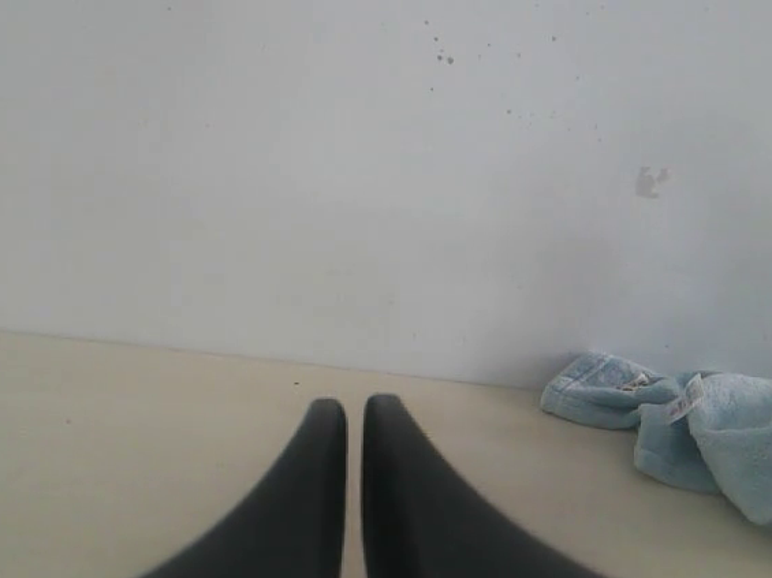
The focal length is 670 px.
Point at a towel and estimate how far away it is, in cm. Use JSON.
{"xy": [716, 431], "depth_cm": 53.6}
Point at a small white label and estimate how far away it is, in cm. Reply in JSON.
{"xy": [677, 409], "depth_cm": 58.3}
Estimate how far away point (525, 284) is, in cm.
70.4
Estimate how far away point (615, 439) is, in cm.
64.7
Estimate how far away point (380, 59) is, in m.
0.624
